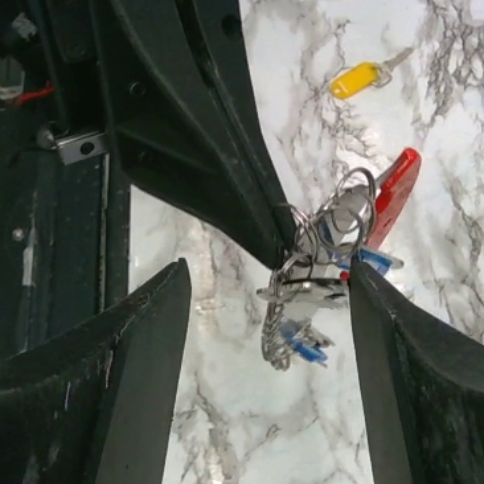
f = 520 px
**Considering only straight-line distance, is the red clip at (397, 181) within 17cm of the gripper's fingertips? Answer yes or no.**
yes

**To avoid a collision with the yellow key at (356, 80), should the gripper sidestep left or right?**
left

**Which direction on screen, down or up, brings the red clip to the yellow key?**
up

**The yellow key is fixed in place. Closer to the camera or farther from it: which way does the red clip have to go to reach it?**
farther

